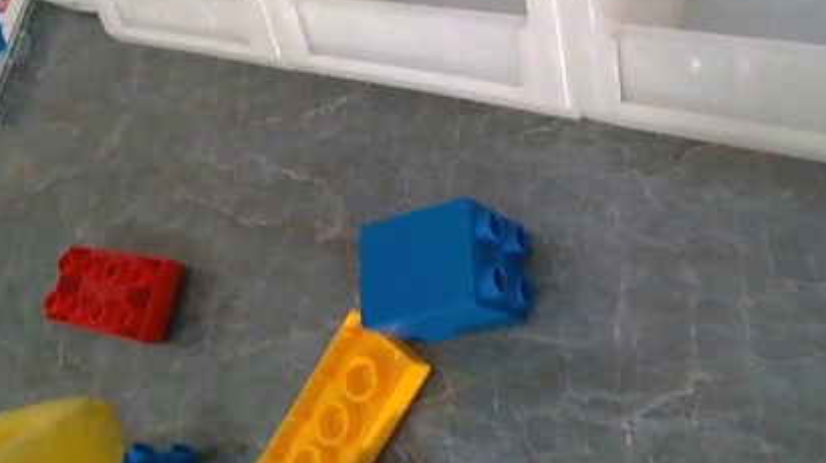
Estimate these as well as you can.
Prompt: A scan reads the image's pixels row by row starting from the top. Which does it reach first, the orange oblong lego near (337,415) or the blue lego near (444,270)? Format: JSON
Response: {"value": "the blue lego"}

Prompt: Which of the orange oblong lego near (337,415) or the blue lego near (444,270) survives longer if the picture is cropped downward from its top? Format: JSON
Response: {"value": "the orange oblong lego"}

